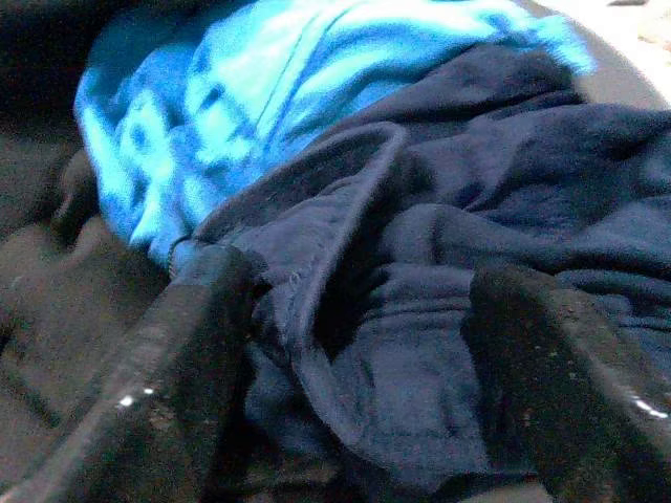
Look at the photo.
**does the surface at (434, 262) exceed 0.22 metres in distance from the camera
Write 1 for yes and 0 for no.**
0

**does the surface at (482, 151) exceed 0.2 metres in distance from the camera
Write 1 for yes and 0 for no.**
0

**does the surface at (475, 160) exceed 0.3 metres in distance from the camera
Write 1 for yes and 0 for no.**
0

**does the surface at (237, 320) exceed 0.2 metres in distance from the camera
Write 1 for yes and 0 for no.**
0

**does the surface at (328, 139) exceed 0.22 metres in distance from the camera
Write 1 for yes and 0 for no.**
0

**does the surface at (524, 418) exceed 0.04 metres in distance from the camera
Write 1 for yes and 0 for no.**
1

